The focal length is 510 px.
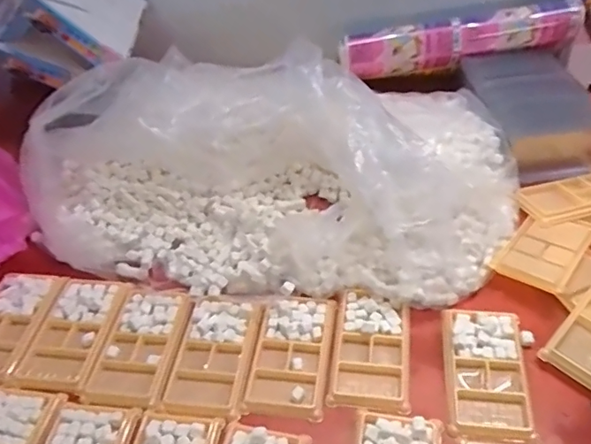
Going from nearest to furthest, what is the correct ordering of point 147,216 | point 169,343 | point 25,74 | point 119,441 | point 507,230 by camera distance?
point 119,441, point 169,343, point 507,230, point 147,216, point 25,74

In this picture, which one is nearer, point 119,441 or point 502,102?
point 119,441

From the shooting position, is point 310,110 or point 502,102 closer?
point 310,110

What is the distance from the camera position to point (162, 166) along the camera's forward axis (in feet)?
2.438

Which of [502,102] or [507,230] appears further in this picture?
[502,102]

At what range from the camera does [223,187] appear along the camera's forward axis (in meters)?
0.703

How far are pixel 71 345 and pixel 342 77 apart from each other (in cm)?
43.3

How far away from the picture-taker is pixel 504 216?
0.633m

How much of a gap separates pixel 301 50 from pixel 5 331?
46.8 cm

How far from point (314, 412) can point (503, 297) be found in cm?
25.0

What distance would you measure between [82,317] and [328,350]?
0.926ft

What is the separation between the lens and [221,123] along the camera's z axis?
0.645 metres

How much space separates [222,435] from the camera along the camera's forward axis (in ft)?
1.597

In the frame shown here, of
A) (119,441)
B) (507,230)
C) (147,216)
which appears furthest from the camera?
(147,216)

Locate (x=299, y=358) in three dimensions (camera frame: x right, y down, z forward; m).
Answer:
(0.004, 0.142, 0.534)

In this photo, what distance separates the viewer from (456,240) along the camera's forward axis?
59.6cm

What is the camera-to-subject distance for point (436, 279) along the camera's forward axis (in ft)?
1.881

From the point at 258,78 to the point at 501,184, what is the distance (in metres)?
0.348

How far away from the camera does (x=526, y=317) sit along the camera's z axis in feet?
1.824

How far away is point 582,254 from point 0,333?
0.668 m

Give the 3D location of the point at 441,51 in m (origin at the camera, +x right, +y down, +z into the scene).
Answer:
(0.229, -0.267, 0.797)

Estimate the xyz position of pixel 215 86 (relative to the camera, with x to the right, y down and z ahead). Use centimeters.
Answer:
(-10.9, -18.7, 71.5)

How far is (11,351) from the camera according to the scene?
0.578 m
